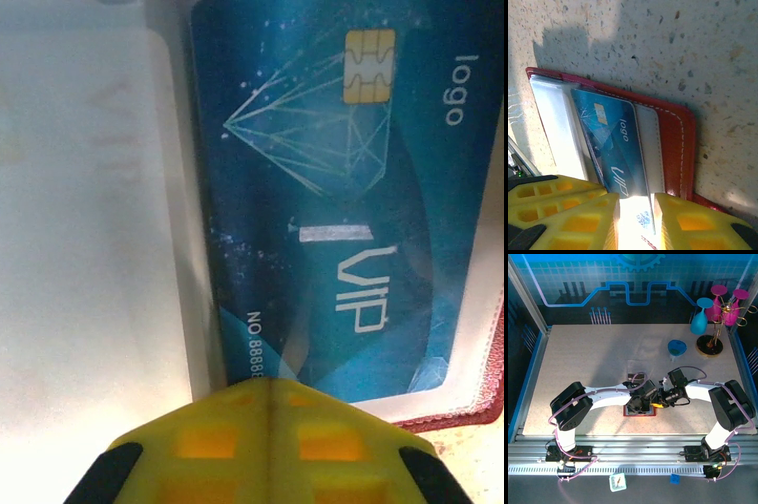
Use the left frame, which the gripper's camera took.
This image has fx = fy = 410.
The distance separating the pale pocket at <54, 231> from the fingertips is 58 mm.
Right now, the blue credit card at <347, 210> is 48 mm from the gripper tips.
